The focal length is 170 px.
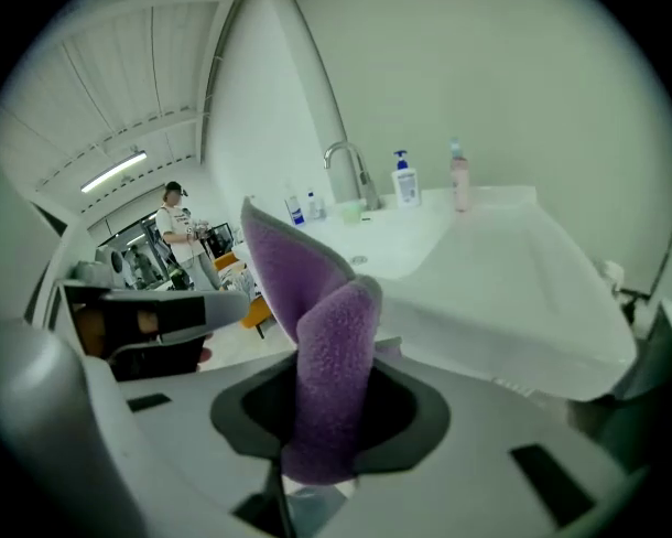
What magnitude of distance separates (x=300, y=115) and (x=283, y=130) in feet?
0.57

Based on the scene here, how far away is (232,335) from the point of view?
1.37 metres

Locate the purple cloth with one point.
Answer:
[327,357]

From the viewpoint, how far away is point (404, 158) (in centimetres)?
40.7

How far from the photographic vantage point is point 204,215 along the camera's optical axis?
121.10 inches

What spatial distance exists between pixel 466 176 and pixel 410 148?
373 mm

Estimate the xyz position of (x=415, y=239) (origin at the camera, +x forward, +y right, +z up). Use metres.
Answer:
(0.442, 0.227, 0.083)

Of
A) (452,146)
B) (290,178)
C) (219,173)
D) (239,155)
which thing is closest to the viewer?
(452,146)

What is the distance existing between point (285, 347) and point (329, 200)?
1.04 metres

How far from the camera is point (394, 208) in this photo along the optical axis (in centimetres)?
49.2

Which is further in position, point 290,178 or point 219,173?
point 219,173

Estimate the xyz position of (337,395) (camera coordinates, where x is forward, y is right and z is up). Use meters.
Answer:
(0.070, 0.001, -0.062)

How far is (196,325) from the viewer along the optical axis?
8.3 centimetres

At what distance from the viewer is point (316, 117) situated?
616 millimetres

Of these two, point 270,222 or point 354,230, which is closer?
point 270,222

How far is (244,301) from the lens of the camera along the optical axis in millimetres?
122

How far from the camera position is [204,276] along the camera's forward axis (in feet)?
4.98

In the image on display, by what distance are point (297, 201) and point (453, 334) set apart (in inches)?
31.51
